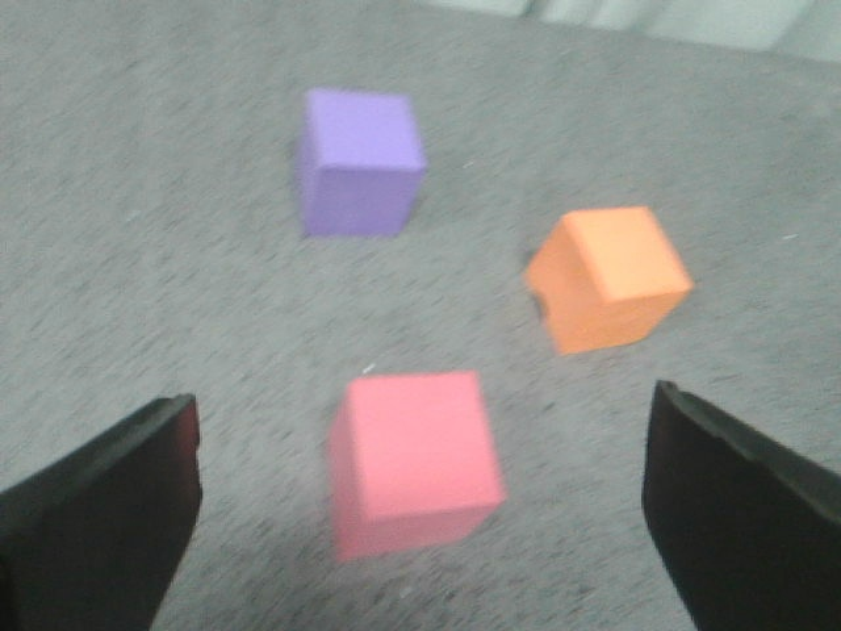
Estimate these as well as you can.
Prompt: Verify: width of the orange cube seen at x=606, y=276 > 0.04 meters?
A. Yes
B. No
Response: A. Yes

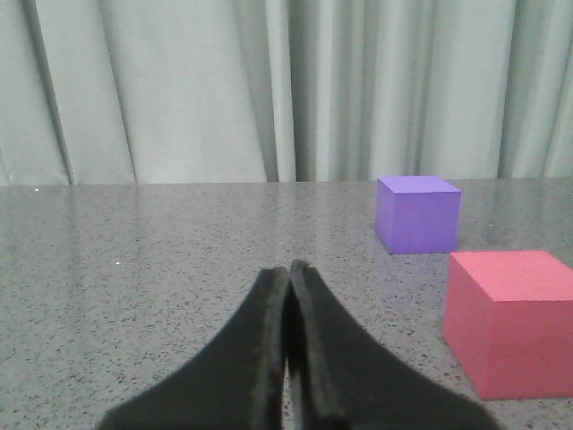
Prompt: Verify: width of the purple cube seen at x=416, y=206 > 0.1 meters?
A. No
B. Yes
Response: A. No

